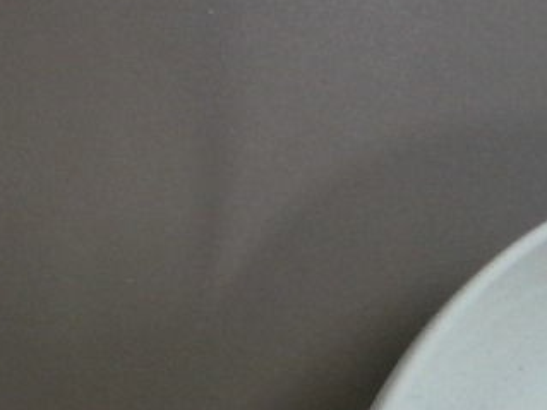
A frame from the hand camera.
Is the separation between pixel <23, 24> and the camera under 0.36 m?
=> Yep
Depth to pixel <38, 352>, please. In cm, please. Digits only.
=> 16.4
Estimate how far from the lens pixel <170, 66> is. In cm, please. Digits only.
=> 18.0
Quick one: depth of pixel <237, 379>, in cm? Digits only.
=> 17.6
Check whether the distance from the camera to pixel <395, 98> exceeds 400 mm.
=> Nope
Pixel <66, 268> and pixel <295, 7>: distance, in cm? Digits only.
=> 8.1
